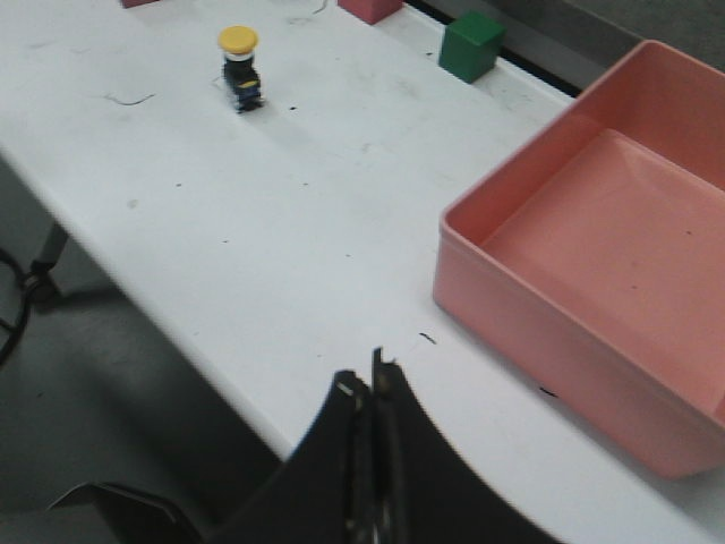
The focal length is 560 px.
Measured from the camera, the closer of the surface at 262,430 and the surface at 92,108 is the surface at 262,430.
Relative to the camera, the surface at 241,245 sits at a depth of 0.49 m.
The depth of the surface at 126,181 is 0.52 m.
